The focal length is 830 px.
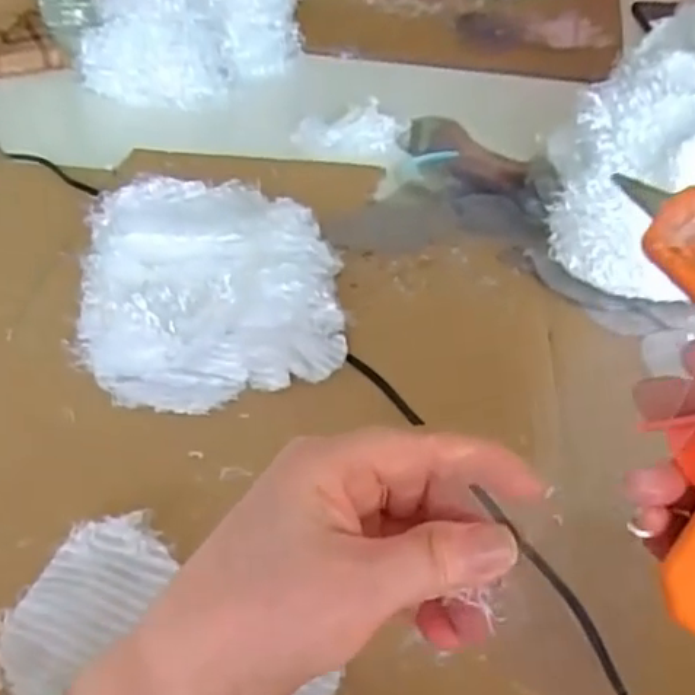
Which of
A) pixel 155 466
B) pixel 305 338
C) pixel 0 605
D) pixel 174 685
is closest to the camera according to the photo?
pixel 174 685

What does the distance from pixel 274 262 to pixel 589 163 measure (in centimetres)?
24.3

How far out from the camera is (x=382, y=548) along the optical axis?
0.250 m

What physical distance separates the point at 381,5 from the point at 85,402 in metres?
0.787

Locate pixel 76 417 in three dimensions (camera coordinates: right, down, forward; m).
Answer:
(-0.159, 0.041, 0.480)

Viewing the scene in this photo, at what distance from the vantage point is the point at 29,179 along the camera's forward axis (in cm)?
70.2

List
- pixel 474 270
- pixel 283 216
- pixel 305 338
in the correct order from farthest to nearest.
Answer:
pixel 474 270
pixel 283 216
pixel 305 338

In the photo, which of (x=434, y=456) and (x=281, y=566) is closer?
(x=281, y=566)

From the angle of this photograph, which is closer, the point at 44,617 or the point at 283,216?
the point at 44,617

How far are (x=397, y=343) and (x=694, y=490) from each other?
0.306 meters

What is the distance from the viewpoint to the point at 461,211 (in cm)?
67.7

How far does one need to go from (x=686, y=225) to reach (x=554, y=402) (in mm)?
254

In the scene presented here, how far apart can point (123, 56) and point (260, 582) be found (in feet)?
2.379

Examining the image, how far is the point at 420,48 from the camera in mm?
1044

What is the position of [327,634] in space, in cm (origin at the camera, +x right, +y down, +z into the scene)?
(-0.6, 8.3, 23.7)

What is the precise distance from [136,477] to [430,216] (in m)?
0.339

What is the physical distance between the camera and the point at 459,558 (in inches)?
10.12

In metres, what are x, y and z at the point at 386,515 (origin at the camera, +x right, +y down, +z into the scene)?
(0.014, 0.059, 0.291)

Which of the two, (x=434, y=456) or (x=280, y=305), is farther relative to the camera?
(x=280, y=305)

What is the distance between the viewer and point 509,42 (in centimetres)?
102.7

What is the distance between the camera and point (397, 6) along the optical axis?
3.546 ft

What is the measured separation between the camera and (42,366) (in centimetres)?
51.5

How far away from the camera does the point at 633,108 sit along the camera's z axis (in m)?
0.588
